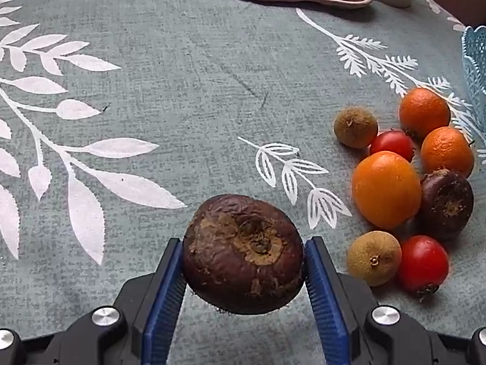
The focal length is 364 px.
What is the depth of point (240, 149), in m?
0.213
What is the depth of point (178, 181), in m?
0.191
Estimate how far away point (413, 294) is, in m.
0.163
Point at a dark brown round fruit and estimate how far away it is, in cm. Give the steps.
Pixel: (242, 253)
Edges: (183, 254), (303, 254)
Size in the image = 303 − 183 = 120 px
Actual size ≈ 3.8 cm
Distance = focal length × actual size ÷ size in the image = 364 × 3.8 ÷ 120 = 11.5 cm
